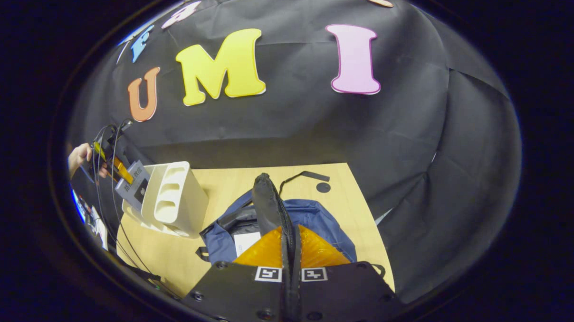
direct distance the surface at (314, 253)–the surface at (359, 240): 42.5 centimeters
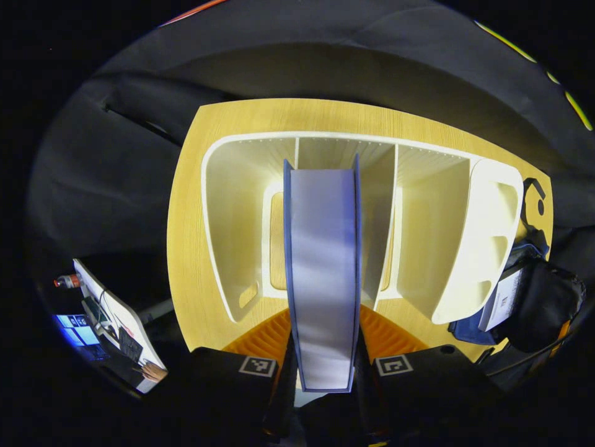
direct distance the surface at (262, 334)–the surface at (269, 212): 23.0 centimeters
